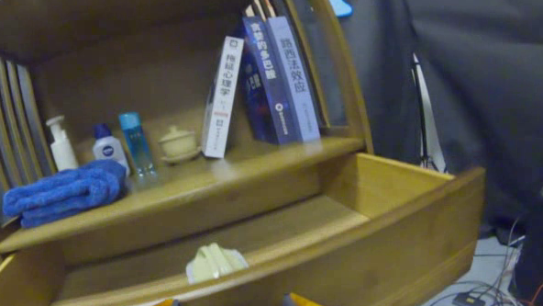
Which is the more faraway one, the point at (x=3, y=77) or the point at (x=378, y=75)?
The point at (x=378, y=75) lies farther out.

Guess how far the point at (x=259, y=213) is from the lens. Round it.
I'd estimate 49 centimeters.

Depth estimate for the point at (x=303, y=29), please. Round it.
The camera is 48 centimeters from the point at (x=303, y=29).

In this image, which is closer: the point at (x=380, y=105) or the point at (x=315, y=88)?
Going with the point at (x=315, y=88).

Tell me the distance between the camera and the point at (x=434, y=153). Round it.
About 118 centimeters from the camera.

